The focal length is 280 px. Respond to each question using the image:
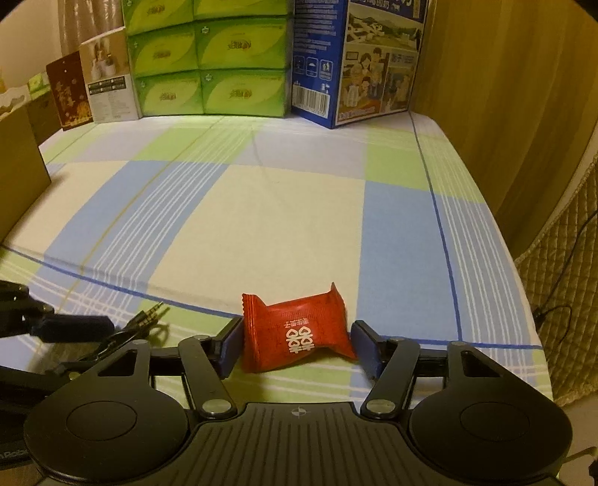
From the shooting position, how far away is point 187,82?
0.347m

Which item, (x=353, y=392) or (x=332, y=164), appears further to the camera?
(x=332, y=164)

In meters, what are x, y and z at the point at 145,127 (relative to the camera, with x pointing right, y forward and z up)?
(-0.247, 0.372, 0.214)

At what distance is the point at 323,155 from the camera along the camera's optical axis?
1.010 ft

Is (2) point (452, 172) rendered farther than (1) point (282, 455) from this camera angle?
Yes

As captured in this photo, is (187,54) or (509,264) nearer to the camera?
(509,264)

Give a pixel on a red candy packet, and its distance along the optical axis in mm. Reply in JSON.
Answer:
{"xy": [295, 332], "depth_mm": 147}

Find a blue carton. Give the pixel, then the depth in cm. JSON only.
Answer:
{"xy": [355, 60], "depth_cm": 29.9}

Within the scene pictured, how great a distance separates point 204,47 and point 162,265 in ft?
1.070

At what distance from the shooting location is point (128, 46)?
0.957 ft

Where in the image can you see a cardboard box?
(18, 175)

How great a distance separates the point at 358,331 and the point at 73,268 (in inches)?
9.17

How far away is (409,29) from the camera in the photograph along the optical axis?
310 millimetres

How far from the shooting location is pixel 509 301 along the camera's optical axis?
0.600ft

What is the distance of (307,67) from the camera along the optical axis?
32.3cm

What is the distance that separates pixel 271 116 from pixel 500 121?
0.468 m

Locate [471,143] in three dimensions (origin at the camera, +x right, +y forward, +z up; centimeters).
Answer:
(36.5, 47.0, 24.1)

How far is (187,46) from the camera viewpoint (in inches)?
11.78

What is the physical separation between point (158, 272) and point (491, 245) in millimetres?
295

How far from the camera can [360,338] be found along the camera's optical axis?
123mm
